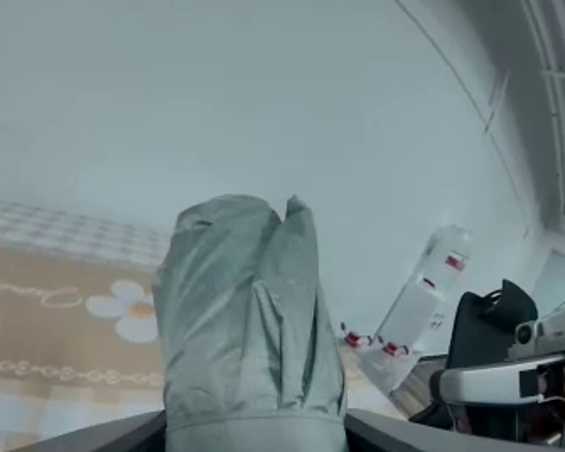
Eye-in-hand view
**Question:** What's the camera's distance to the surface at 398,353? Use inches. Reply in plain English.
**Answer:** Along the camera's viewing axis, the surface at 398,353 is 48.7 in out.

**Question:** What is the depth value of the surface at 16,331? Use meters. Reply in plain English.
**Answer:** The camera is separated from the surface at 16,331 by 0.193 m.

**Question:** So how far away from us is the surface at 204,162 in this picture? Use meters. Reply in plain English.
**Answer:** Looking through the camera, the surface at 204,162 is about 0.855 m away.

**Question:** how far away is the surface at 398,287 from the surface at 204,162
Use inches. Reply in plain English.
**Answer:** Measured point to point, the surface at 204,162 and the surface at 398,287 are 55.1 in apart.

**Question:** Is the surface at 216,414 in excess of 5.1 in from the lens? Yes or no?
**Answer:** no

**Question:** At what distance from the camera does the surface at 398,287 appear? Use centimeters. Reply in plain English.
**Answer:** In this image, the depth of the surface at 398,287 is roughly 158.5 cm.

